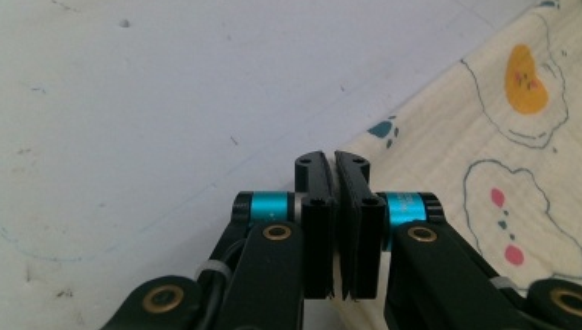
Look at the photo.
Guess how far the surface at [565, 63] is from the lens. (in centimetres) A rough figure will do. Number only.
20
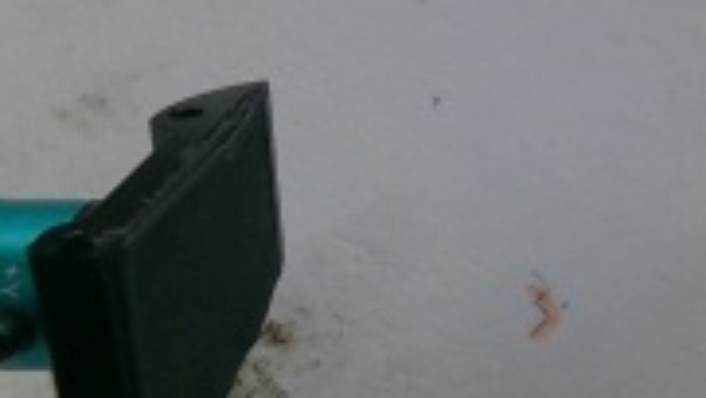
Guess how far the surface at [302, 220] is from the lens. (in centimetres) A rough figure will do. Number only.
18
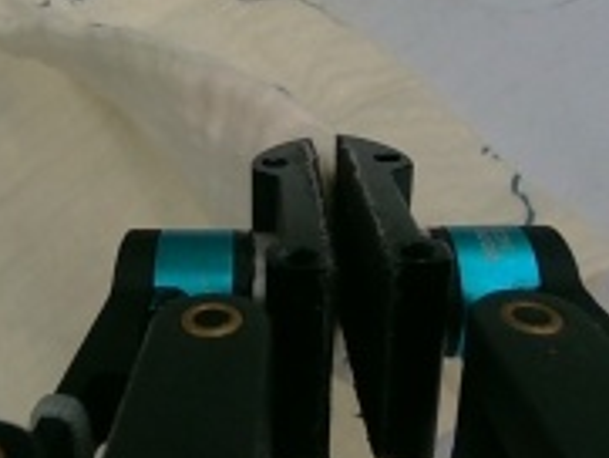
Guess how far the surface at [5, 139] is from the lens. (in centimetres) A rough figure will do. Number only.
22
